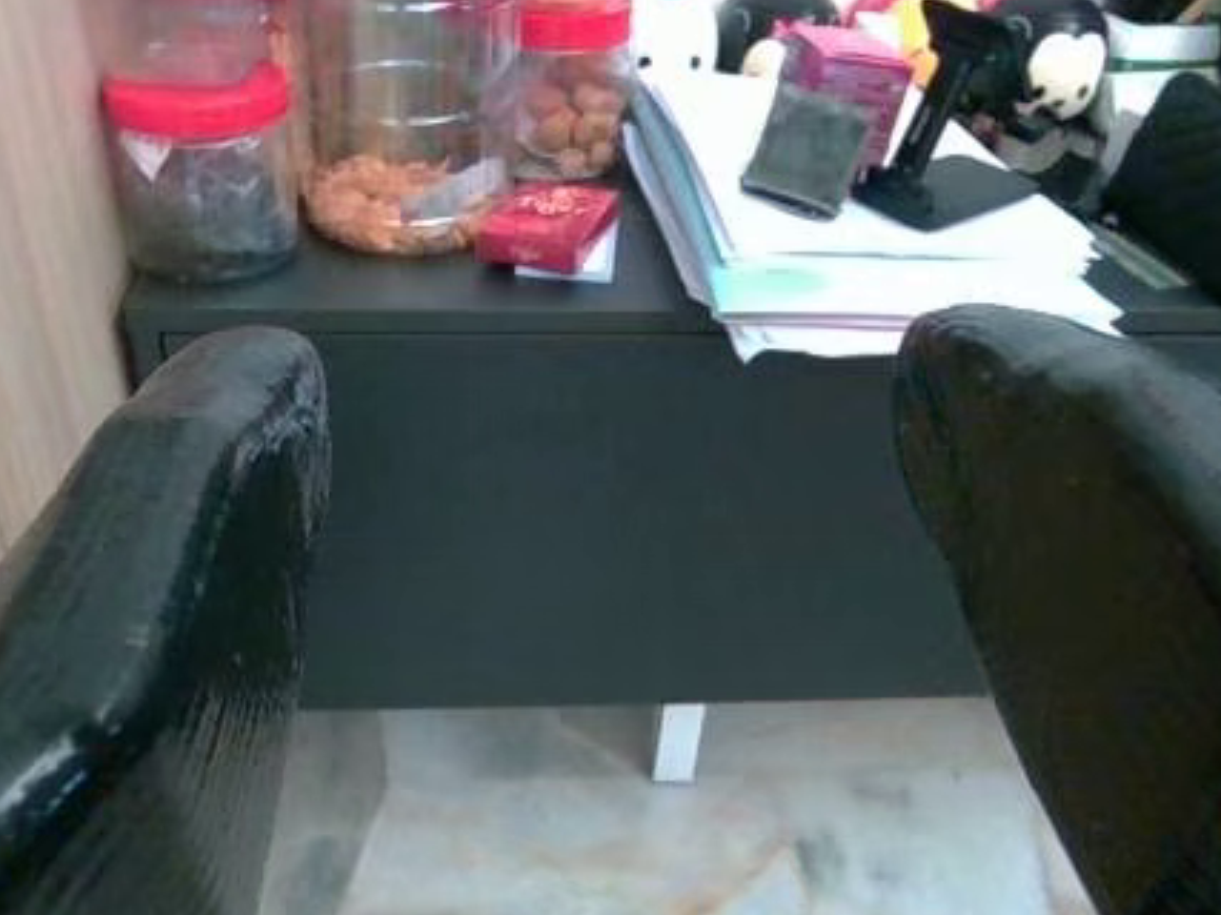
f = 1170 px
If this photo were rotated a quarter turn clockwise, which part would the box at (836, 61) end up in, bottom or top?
bottom

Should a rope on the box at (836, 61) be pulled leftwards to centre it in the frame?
yes

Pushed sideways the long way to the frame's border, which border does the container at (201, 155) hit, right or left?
right

